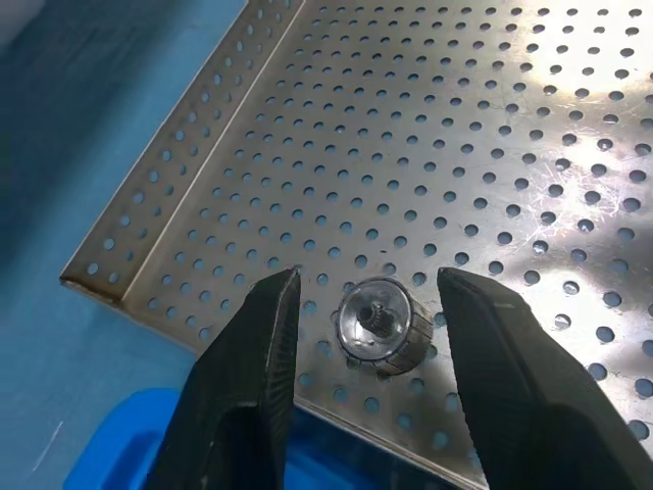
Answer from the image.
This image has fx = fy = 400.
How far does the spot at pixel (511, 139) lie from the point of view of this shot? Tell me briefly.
Maybe 19.9 centimeters.
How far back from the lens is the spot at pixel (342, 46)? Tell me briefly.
27.0 centimeters from the camera.
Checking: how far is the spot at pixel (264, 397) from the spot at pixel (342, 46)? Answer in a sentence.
I get 26.5 centimeters.
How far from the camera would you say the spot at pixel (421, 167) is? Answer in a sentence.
It's about 20.9 centimeters away.
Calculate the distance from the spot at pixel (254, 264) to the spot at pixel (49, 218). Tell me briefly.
approx 19.2 centimeters
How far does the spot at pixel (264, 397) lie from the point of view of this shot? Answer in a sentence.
I'd estimate 6.1 centimeters.
